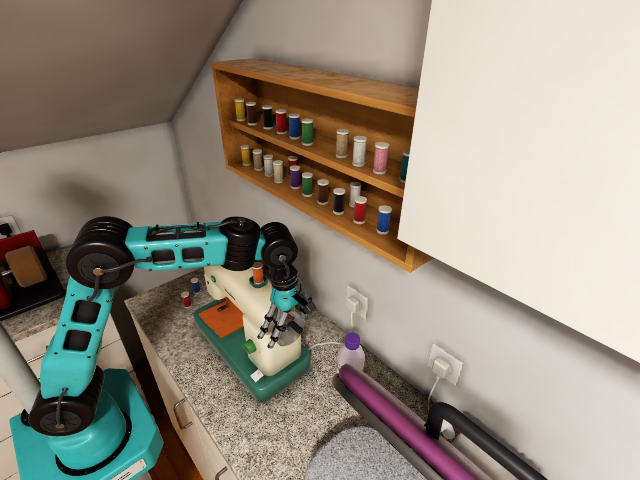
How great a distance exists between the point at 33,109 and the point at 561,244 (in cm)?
143.6

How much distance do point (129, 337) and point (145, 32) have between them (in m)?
1.640

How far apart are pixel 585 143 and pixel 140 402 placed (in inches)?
42.81

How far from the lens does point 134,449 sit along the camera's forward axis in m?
0.866

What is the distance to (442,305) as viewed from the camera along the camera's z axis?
855 millimetres

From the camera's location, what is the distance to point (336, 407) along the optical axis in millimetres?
986

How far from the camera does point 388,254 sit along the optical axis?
72.9cm

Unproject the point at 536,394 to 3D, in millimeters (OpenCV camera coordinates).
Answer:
(443, 316, 750)

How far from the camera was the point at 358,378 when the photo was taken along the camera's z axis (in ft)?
2.020

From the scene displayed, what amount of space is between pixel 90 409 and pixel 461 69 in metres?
0.896

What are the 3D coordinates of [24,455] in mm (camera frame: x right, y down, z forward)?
(-688, 502, 853)

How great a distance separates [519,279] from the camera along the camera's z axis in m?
0.389

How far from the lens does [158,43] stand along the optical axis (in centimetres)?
104.9

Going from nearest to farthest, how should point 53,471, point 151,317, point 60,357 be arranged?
point 60,357 → point 53,471 → point 151,317

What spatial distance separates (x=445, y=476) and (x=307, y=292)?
858 millimetres

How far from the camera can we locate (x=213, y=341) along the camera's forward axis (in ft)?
3.662

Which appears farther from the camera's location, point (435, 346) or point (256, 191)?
point (256, 191)

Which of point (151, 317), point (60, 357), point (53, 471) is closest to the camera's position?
point (60, 357)

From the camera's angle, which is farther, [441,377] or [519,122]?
[441,377]

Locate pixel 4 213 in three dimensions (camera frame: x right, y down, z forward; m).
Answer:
(-1.233, -0.104, 1.432)

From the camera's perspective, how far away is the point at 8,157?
1370 millimetres

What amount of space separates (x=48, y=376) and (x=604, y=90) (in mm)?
920

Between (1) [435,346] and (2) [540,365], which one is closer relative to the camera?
(2) [540,365]
